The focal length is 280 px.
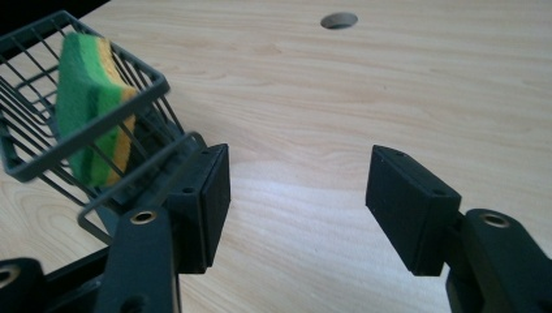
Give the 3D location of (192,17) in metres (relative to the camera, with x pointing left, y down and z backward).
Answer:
(0.145, -0.240, -0.489)

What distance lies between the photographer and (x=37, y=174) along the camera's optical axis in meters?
0.142

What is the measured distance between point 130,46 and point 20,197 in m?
0.287

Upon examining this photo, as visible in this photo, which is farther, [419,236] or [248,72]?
[248,72]

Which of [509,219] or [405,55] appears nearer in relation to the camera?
[509,219]

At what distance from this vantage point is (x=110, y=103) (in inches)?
6.83

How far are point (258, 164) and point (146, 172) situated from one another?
3.49 inches

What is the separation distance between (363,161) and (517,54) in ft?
0.676

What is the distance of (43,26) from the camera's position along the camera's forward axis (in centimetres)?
28.3

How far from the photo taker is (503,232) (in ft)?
0.206

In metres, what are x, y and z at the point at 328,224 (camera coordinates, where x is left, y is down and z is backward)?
(-0.037, 0.048, -0.199)

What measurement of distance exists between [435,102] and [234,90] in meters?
0.205

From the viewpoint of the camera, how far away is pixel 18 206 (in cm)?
26.6

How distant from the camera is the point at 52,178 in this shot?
0.921ft

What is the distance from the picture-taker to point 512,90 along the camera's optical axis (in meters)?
0.250

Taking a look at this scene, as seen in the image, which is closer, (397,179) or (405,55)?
(397,179)

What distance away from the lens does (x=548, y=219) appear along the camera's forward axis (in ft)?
0.575

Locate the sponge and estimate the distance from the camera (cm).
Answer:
(87, 98), 17.3 cm
